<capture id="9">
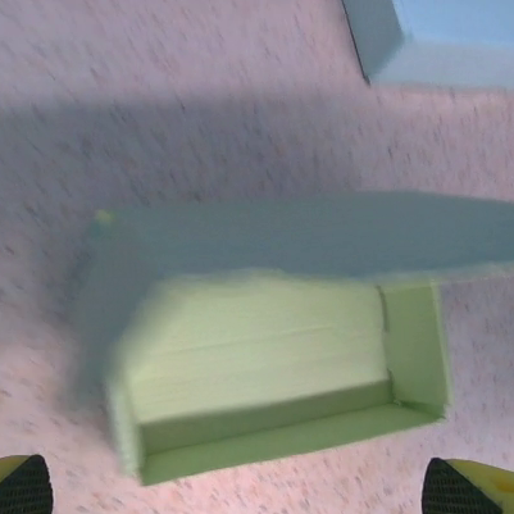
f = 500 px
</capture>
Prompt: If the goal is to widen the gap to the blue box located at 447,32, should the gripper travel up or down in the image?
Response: down

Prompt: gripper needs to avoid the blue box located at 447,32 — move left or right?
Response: left

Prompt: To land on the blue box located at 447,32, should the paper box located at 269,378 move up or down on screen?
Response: up

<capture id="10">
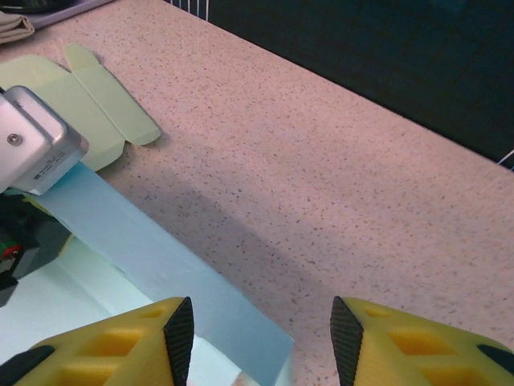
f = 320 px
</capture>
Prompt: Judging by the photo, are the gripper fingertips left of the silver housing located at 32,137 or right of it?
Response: right

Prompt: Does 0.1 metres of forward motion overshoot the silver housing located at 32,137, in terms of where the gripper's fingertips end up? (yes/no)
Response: yes

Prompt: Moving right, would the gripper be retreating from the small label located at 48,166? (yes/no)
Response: yes

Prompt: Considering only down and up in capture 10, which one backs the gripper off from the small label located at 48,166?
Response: down

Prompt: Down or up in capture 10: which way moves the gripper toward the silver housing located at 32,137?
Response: up

